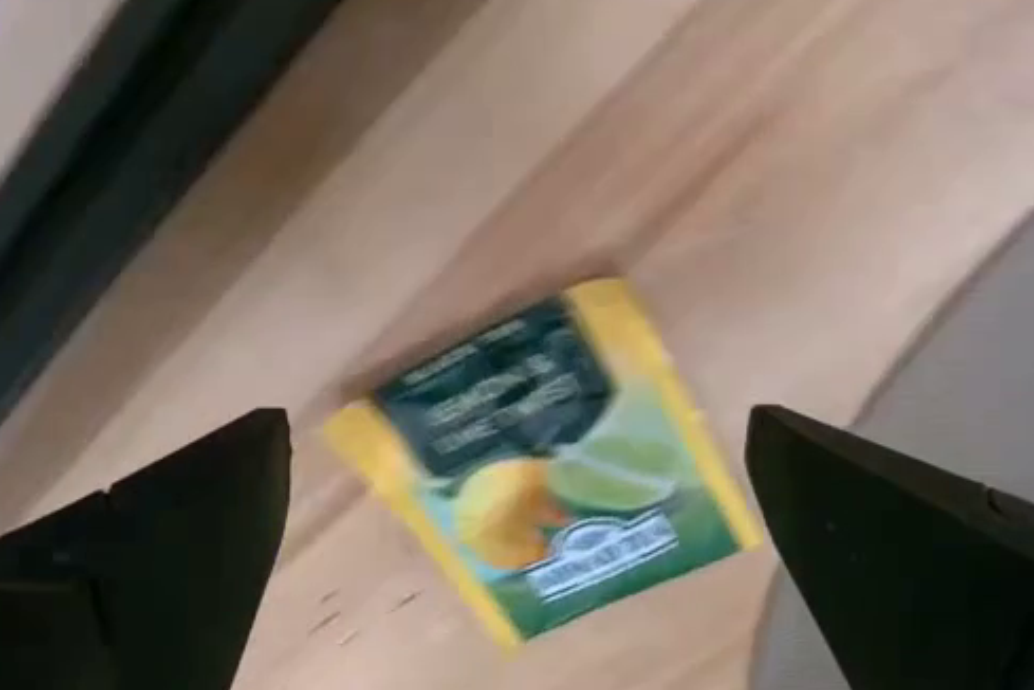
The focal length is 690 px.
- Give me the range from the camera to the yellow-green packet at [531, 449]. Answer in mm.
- The camera is 140 millimetres from the yellow-green packet at [531, 449].
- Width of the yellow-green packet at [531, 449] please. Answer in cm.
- Roughly 6.4 centimetres.
